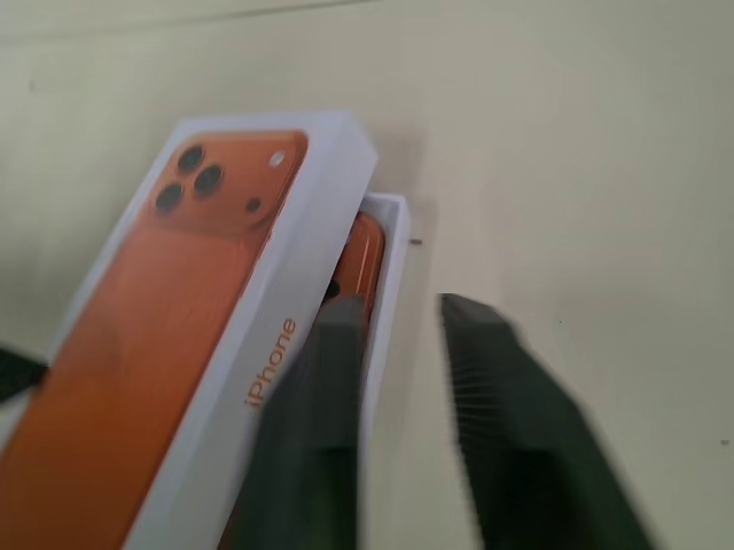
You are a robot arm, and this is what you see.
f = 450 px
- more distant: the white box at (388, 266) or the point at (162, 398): white box at (388, 266)
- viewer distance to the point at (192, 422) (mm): 112
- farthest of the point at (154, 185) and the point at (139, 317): point at (154, 185)
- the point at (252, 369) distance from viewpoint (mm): 119
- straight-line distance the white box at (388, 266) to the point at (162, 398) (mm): 76
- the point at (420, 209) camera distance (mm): 162
